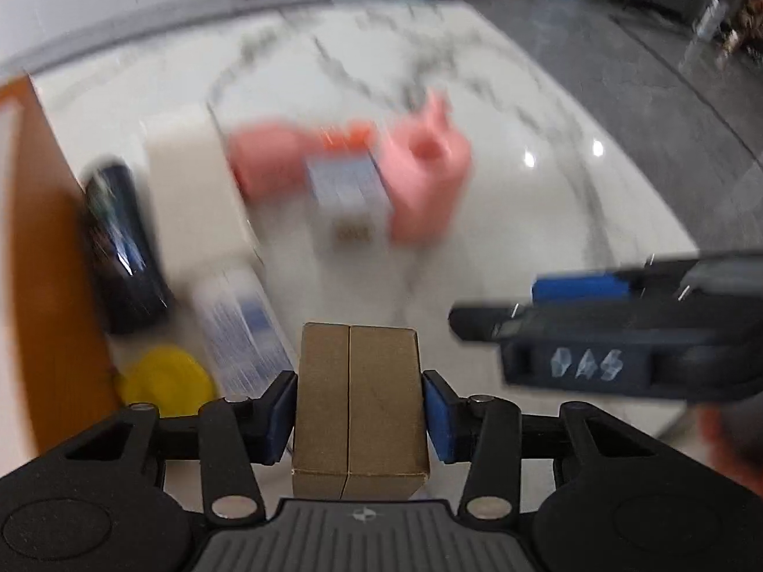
The estimated width of the pink container near 424,161 is 5.3 cm.
A string stretched from the small brown cardboard box near 359,433 to the yellow lid near 165,378 would measure 13.3 cm.
In this image, the depth of the small brown cardboard box near 359,433 is roughly 11.9 cm.
